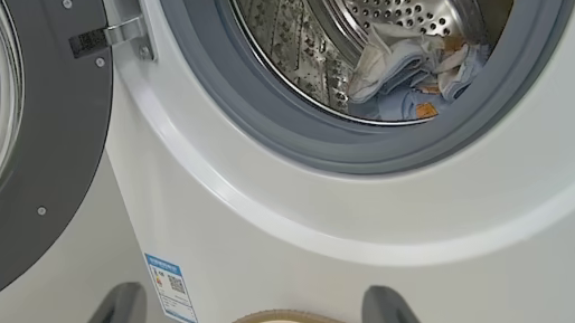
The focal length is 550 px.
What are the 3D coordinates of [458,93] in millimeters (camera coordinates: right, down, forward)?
(147, -58, 504)

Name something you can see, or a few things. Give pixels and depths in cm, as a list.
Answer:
- clothes (416, 83): 54.2 cm
- basket (293, 321): 52.7 cm

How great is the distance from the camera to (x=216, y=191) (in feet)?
1.73

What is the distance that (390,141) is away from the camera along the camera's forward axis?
0.42m

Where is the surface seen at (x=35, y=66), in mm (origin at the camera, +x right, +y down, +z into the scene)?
(-203, -77, 433)

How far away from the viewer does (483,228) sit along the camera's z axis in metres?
0.40

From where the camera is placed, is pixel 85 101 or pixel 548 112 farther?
pixel 85 101

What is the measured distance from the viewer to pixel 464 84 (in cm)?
51.2

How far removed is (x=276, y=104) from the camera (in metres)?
0.49

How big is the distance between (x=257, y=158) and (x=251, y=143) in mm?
15

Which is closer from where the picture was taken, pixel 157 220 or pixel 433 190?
pixel 433 190

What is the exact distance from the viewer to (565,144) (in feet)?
1.14

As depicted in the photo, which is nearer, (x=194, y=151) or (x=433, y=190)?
(x=433, y=190)

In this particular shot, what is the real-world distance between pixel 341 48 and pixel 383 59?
0.11m

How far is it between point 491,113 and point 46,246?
0.39 m

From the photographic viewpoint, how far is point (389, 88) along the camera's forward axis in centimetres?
55.6

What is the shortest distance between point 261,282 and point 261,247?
4.9 centimetres

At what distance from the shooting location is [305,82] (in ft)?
1.91
